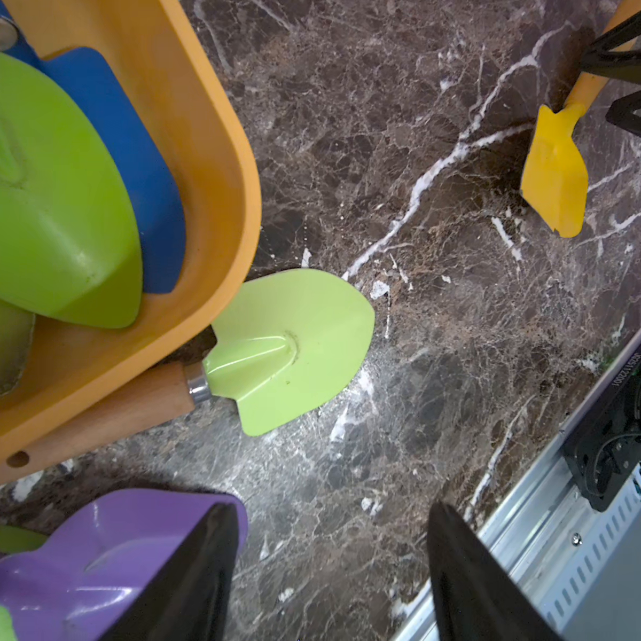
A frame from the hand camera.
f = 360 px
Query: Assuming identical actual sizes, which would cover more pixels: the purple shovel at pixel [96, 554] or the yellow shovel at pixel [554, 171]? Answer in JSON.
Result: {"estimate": "the purple shovel"}
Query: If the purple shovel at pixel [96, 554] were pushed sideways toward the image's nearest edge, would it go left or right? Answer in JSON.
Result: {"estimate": "left"}
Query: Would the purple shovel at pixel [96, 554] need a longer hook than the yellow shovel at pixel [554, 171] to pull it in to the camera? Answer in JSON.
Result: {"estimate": "no"}
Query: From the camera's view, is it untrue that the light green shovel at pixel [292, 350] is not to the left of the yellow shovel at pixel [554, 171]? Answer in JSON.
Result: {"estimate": "yes"}
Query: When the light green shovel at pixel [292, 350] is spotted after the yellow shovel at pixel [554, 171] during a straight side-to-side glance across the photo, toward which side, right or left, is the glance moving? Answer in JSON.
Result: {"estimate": "left"}
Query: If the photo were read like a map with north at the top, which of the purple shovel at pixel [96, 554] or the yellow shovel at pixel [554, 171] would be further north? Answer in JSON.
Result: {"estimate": "the yellow shovel"}
